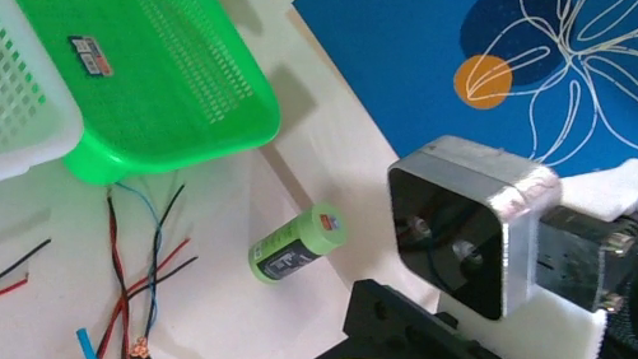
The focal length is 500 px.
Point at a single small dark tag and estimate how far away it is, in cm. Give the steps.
Position in the image: (89, 57)
Opposite edges: (79, 35), (103, 76)
Size in pixels = √((103 - 79)² + (76 - 35)²) = 48 px
Actual size ≈ 5.5 cm
Distance from the camera = focal length · actual size / size in pixels = 500 · 5.5 / 48 = 57.3 cm
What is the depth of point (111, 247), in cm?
46.3
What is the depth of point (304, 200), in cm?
73.3
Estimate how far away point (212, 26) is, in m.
0.590
